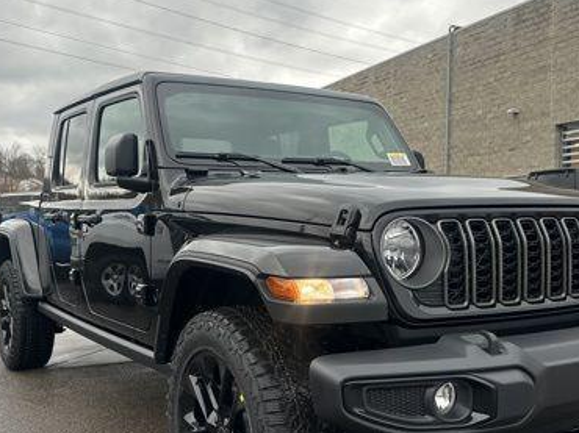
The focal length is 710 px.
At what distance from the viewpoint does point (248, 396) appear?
223 cm

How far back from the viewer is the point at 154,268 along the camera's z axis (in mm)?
3179

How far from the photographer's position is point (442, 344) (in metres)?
2.11

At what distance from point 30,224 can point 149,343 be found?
2.09 meters

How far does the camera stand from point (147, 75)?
11.8ft

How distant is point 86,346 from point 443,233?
4.79 meters

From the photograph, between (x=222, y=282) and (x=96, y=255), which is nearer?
(x=222, y=282)

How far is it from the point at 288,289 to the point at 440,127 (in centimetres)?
2372

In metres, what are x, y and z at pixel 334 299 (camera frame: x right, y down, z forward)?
(0.13, 0.25, 2.09)

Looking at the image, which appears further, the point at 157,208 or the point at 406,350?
the point at 157,208

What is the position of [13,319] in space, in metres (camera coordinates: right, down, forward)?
(-1.98, 0.74, 5.14)

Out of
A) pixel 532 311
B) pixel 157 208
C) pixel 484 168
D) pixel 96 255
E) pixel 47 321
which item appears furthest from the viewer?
pixel 484 168

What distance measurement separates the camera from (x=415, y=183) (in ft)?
9.16

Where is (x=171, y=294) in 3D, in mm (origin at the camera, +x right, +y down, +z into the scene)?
(-458, 304, 2766)

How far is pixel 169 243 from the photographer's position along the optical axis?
3.07 metres

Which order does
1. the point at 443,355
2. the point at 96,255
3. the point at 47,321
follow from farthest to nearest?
the point at 47,321
the point at 96,255
the point at 443,355

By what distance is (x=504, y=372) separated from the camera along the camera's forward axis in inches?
79.6

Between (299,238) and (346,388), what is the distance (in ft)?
2.04

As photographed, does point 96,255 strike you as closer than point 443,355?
No

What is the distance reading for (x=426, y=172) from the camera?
3.84m

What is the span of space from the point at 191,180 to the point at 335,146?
94cm

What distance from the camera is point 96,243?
3813 mm

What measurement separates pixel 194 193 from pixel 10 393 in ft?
8.58
